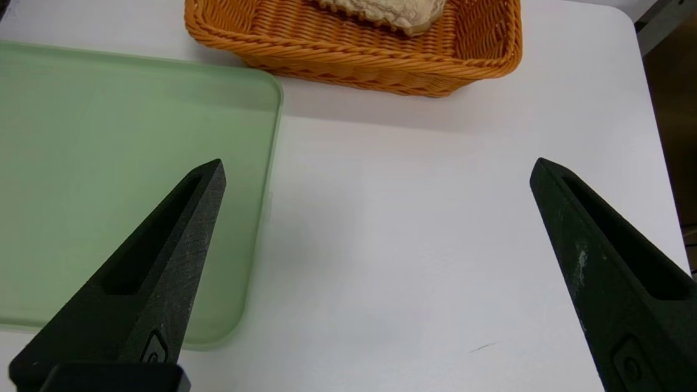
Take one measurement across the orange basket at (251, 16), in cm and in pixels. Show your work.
Real size ≈ 28.9 cm
Edge pixels: (188, 29), (520, 29)
Size in the image = 520 - 188 = 332 px
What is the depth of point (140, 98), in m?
0.406
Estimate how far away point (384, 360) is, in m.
0.329
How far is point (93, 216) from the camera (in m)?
0.358
